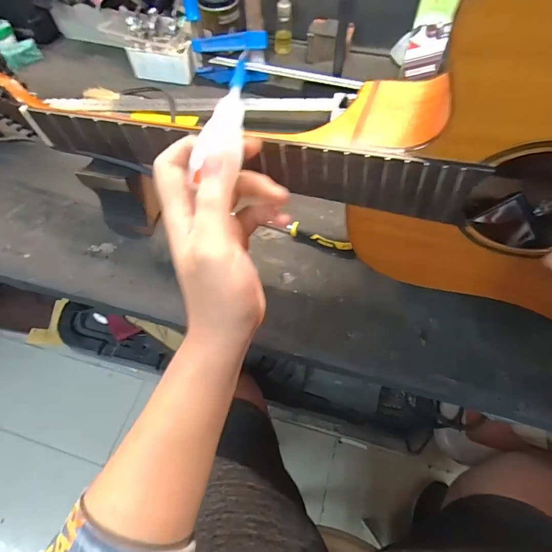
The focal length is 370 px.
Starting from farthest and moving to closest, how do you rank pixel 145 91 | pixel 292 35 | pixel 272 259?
pixel 292 35, pixel 145 91, pixel 272 259

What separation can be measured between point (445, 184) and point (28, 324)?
1.356m

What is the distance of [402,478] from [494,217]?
0.838 m

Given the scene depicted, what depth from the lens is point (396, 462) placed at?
1.008 meters

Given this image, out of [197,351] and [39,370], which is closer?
[197,351]

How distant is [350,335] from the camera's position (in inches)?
16.07

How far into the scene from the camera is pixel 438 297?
16.01 inches

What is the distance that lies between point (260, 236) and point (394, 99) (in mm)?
228

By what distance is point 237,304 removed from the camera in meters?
0.261

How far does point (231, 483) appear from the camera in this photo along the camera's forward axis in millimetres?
499

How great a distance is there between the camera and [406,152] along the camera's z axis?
0.885ft

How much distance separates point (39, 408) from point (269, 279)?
1199 millimetres

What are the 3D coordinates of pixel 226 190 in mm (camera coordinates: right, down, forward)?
(-33, -57, 245)

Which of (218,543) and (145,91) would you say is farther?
(145,91)

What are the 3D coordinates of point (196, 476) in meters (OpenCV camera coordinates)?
(-0.067, 0.170, 0.309)

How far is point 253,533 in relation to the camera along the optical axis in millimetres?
445

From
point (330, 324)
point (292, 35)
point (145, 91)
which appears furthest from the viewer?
point (292, 35)

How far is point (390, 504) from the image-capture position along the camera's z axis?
959 mm

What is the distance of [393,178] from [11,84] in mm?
444

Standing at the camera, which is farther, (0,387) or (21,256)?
(0,387)

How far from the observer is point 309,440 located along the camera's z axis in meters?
1.080

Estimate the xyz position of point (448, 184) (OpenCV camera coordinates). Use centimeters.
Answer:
(12.9, -6.9, 27.4)

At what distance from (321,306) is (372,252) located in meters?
0.084
